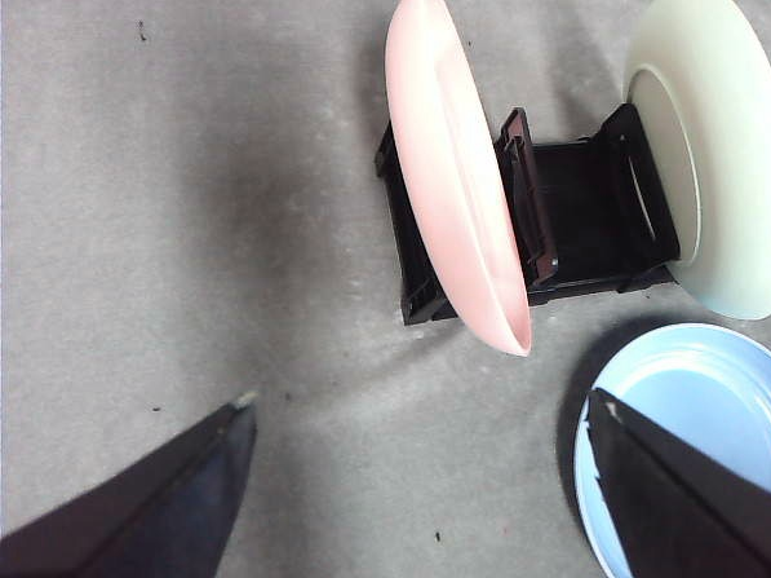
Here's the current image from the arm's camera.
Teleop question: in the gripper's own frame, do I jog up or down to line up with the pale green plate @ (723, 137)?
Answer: Move up.
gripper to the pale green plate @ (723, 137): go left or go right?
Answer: I'd say right.
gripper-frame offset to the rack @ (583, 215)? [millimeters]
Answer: Measured from the fingertips in the gripper's frame, the rack @ (583, 215) lies 115 mm to the right, 42 mm down and 306 mm forward.
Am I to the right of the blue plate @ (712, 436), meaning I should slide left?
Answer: No.
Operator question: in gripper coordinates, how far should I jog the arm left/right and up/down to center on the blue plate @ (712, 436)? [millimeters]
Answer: It's 201 mm to the right and 183 mm down in the gripper's frame.
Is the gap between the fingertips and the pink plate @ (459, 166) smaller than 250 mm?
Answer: Yes.
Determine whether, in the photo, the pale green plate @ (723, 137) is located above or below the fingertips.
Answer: The pale green plate @ (723, 137) appears above the fingertips in the photo.
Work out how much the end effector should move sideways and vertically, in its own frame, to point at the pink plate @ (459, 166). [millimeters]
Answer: In the end effector's frame, pointing the fingers straight at the pink plate @ (459, 166) calls for a shift of 13 mm to the right and 27 mm up.
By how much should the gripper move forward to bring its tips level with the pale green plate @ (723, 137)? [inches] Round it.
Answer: 6 in ahead.
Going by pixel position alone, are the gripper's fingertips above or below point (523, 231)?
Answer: In the picture, the gripper's fingertips are below point (523, 231).
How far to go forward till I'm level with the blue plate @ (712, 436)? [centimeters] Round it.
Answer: About 24 cm.
